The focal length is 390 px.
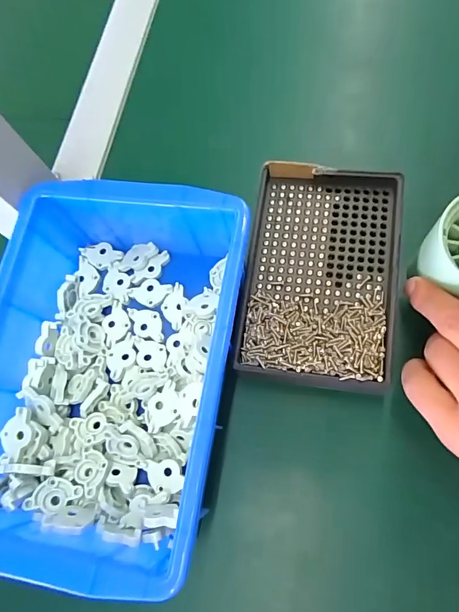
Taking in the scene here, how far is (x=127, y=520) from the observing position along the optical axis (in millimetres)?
204

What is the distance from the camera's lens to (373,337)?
219 mm

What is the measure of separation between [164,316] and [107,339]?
4.0 cm

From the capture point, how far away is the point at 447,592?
0.199 m

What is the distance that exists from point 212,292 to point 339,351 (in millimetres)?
88

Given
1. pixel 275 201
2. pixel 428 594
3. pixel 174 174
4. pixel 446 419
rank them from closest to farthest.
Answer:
pixel 446 419, pixel 428 594, pixel 275 201, pixel 174 174

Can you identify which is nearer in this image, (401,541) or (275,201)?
(401,541)

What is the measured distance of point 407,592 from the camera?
20.0 cm

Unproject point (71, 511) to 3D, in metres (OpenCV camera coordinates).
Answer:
(-0.085, 0.111, 0.205)

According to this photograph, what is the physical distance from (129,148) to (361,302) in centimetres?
41.5

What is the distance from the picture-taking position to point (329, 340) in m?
0.222

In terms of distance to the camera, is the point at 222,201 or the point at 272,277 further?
the point at 272,277

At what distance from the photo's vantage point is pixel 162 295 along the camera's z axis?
26.2cm

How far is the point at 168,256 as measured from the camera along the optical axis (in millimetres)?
272

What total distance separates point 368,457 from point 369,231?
14.0cm

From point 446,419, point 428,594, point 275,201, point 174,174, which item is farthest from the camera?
point 174,174

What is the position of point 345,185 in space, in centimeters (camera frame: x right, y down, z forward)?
(7.7, -7.9, 26.4)

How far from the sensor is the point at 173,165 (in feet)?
1.804

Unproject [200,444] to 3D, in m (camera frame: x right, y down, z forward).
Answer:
(-0.014, 0.064, 0.176)

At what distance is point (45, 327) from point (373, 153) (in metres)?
0.510

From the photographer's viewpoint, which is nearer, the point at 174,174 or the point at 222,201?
the point at 222,201

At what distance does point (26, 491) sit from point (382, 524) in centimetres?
20.0

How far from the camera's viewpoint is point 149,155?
540 mm
